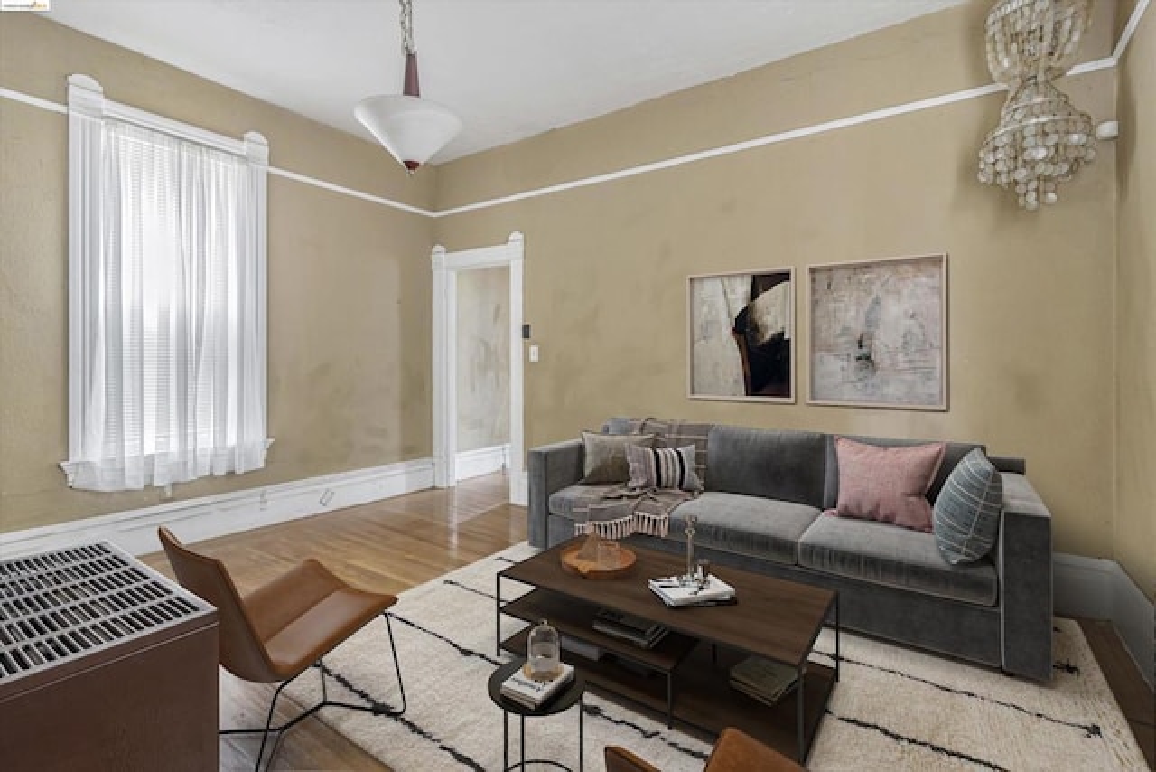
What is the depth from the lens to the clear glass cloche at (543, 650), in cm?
165.8
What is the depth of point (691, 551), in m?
2.223
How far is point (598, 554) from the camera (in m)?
2.404
